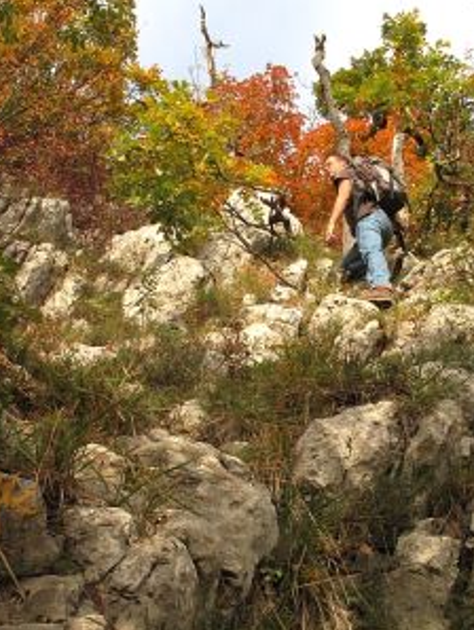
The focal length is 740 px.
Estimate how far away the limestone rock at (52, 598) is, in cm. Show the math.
Opposite edges: (20, 588), (84, 588)
True span ≈ 30.7 cm
Span in the image = 84 - 20 = 64 px
Distance from the camera = focal length · true span / span in the image = 740 · 30.7 / 64 = 355.0 cm
